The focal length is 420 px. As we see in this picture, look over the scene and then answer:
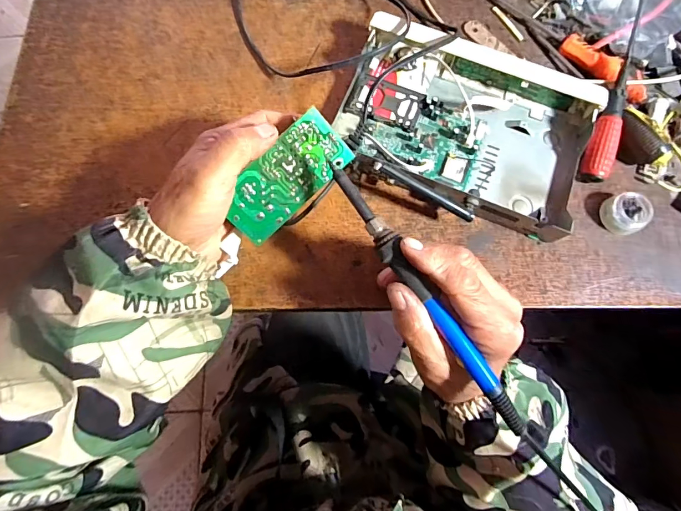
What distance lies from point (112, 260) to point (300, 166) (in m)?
0.14

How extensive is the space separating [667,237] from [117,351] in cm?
45.0

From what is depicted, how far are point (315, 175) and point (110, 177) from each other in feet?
0.64

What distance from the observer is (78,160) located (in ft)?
1.23

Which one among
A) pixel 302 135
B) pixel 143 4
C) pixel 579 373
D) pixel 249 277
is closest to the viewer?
pixel 302 135

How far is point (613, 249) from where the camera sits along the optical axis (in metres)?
0.36

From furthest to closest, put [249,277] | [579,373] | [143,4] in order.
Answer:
[579,373] > [143,4] > [249,277]

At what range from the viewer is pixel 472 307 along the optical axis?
26.0 centimetres

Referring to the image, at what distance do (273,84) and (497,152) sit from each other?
0.731ft

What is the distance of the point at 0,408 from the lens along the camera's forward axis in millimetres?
282

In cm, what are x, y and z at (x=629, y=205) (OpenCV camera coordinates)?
(25.3, -4.5, 35.3)

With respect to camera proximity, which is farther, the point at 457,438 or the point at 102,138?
the point at 102,138

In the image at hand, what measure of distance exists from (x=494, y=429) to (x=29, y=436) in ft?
1.01

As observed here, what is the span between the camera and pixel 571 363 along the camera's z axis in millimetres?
1117

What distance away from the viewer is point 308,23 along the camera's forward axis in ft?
1.33

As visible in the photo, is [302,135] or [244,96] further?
[244,96]

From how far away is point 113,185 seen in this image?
0.37 m

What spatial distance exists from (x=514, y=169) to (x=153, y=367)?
0.34 m

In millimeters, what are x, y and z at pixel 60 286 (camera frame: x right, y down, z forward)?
(-184, 18, 282)

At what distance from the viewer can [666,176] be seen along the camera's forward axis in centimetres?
37.1

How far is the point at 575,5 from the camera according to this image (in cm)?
38.4

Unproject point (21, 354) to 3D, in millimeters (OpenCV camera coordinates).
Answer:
(-203, 61, 279)

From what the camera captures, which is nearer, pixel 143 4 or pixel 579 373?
pixel 143 4
